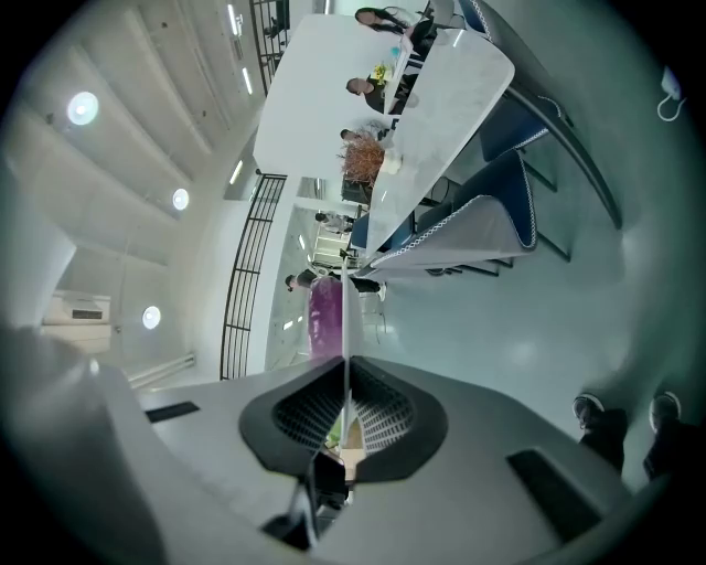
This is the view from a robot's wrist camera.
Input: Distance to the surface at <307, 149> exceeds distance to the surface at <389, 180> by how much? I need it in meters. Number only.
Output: 2.65
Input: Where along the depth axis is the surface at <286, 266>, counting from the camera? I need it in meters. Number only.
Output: 4.89
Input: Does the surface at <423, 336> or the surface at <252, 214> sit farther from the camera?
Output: surface at <252, 214>
